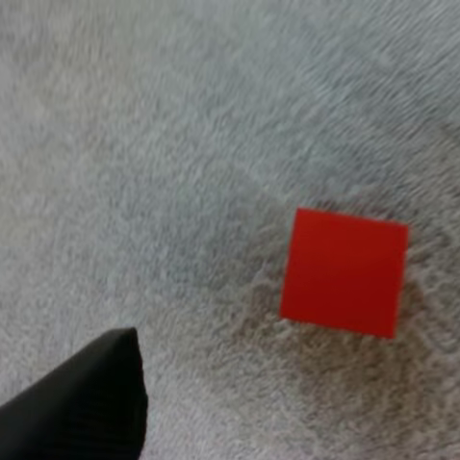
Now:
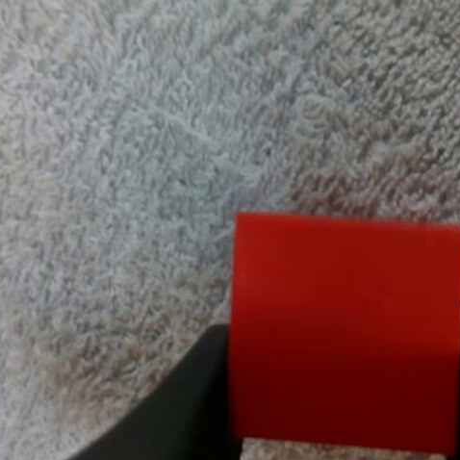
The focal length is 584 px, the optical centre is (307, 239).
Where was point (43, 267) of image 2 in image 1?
[155, 246]
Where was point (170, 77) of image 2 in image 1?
[240, 143]
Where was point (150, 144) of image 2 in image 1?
[225, 179]
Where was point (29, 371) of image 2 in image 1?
[138, 309]
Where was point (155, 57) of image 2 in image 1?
[232, 132]
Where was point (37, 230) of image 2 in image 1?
[153, 224]
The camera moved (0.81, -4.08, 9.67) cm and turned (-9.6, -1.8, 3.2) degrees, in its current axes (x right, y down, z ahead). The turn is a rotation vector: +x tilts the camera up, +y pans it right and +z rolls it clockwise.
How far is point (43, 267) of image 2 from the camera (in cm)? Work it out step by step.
Same point in image 1: (155, 246)
Lens distortion: small
Without the rotation = (155, 246) rotated by (9.6, 1.8, -3.2) degrees = (171, 156)
Shift in x = 171 - 43 = 128 px
Pixels from centre = 171 - 307 = -136 px
Depth = (focal length × move right - pixels from centre × move ahead) / shift = (584 × 0.81 - (-136) × 9.67) / 128 = (473.04 - (-1315.12)) / 128 = 1788.16 / 128 = 14.0 cm
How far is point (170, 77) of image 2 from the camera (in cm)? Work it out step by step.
Same point in image 1: (240, 143)
Lens distortion: small
Without the rotation = (240, 143) rotated by (9.6, 1.8, -3.2) degrees = (248, 43)
Shift in x = 248 - 170 = 78 px
Pixels from centre = 248 - 307 = -59 px
Depth = (focal length × move right - pixels from centre × move ahead) / shift = (584 × 0.81 - (-59) × 9.67) / 78 = (473.04 - (-570.53)) / 78 = 1043.57 / 78 = 13.4 cm
